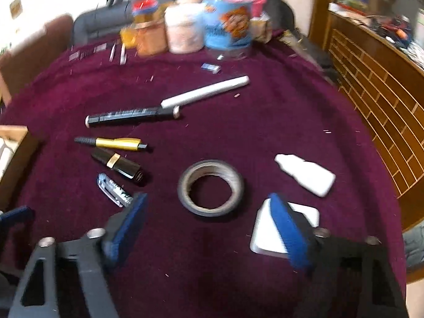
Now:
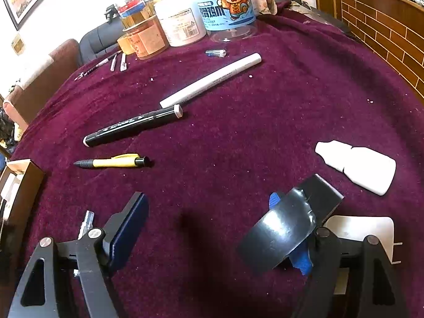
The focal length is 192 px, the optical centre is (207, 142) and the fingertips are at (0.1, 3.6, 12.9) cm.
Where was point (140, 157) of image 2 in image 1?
[142, 143]
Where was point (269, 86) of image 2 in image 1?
[251, 105]
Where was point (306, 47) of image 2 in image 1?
[286, 79]
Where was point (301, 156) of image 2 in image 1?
[265, 162]
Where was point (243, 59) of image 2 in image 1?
[235, 79]
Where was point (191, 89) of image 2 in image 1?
[188, 96]
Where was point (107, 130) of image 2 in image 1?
[110, 116]
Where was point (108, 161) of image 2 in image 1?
[110, 142]
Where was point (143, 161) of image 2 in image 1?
[145, 147]
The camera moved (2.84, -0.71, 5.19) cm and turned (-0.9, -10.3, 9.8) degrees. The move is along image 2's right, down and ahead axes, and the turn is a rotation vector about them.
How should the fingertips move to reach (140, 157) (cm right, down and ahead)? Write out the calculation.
Match in image 1: (142, 143)
Lens distortion: small
Corrected for the turn = (142, 143) rotated by (0.9, 10.3, -9.8) degrees = (179, 148)
Disparity in x = 179 − 140 = 39 px
Pixels from centre = 179 − 207 = -28 px
Depth = (focal length × move right − pixels from centre × move ahead) / disparity = (192 × 2.84 − (-28) × 5.19) / 39 = (545.28 − (-145.32)) / 39 = 690.6 / 39 = 17.7 cm
Right of the camera ≈ -6.5 cm
Down from the camera ≈ 1.4 cm
Offset = (right, down, depth) − fingertips = (-6.5, 1.4, 17.7) − (0.1, 3.6, 12.9) = (-6.6, -2.2, 4.8) cm
Is that point where the fingertips would close? no
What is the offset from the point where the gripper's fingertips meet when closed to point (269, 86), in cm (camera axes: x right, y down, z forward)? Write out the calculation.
Match in image 1: (251, 105)
Lens distortion: too large to triangulate
Depth ≈ 19.7 cm
Right of the camera ≈ 6.8 cm
Down from the camera ≈ -6.2 cm
Offset = (right, down, depth) − fingertips = (6.8, -6.2, 19.7) − (0.1, 3.6, 12.9) = (6.7, -9.8, 6.8) cm
Is that point where the fingertips would close? no
